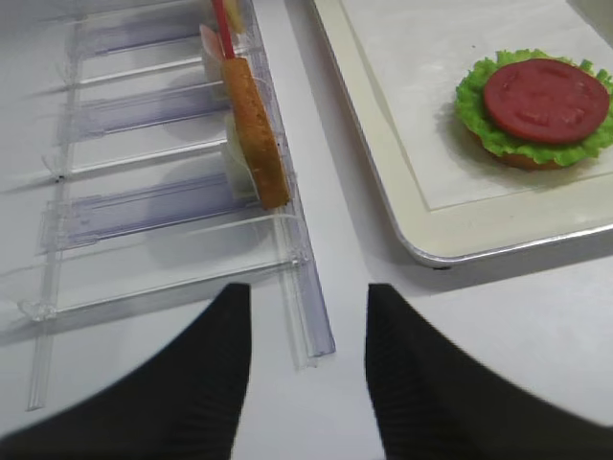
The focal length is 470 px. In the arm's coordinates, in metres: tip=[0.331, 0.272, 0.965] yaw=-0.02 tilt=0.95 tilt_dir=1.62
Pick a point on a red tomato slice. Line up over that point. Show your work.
Red tomato slice: at (546, 101)
Going straight down, the gripper lands at: (337, 422)
Gap right in the image ≈ 0.158 m
Gap up in the image ≈ 0.203 m
Image right, in the arm's axes = (cos(yaw), sin(yaw)) = (cos(-0.02), sin(-0.02)) = (1.000, -0.020)
Image up, in the arm's axes = (-sin(yaw), cos(yaw)) = (0.020, 1.000)
Move = gap right · image right + gap up · image up = 0.158 · (1.000, -0.020) + 0.203 · (0.020, 1.000) = (0.162, 0.200) m
Target = tip + move = (0.331, 0.272) + (0.162, 0.200) = (0.493, 0.472) m
Distance to move = √(0.162² + 0.200²) = 0.257 m
Lined up before moving (within 0.02 m)? 0.257 ≥ 0.02, so no
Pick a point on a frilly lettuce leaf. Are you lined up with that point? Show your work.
Frilly lettuce leaf: at (471, 110)
Going straight down, the gripper lands at: (337, 422)
Gap right in the image ≈ 0.109 m
Gap up in the image ≈ 0.207 m
Image right, in the arm's axes = (cos(yaw), sin(yaw)) = (cos(-0.02), sin(-0.02)) = (1.000, -0.020)
Image up, in the arm's axes = (-sin(yaw), cos(yaw)) = (0.020, 1.000)
Move = gap right · image right + gap up · image up = 0.109 · (1.000, -0.020) + 0.207 · (0.020, 1.000) = (0.113, 0.205) m
Target = tip + move = (0.331, 0.272) + (0.113, 0.205) = (0.444, 0.477) m
Distance to move = √(0.113² + 0.205²) = 0.234 m
Lined up (within 0.02 m)? 0.234 ≥ 0.02, so no
